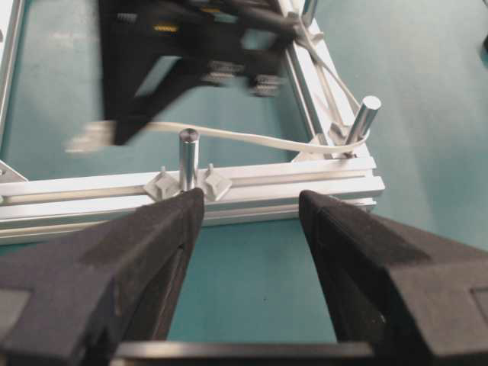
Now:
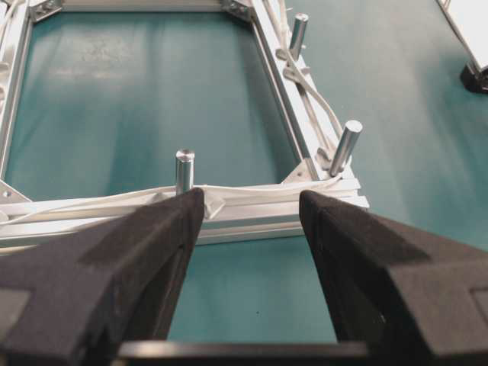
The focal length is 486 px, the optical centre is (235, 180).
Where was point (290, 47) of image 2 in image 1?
[304, 11]
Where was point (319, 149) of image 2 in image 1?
[333, 125]
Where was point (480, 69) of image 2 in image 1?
out of view
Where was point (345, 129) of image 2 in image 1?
[363, 105]
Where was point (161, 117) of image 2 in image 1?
hidden
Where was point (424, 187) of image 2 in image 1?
[442, 165]
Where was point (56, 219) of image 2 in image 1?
[53, 201]
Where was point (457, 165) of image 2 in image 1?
[478, 141]
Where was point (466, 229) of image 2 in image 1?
[485, 210]
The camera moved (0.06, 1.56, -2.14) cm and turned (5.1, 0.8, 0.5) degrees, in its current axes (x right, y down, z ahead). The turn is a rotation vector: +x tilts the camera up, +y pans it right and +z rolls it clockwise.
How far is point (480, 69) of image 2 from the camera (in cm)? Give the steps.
In image 1: out of view, so can't triangulate
Estimated depth: about 53.1 cm
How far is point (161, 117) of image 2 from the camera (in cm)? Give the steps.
In image 1: hidden, so can't triangulate
Estimated depth: about 45.6 cm
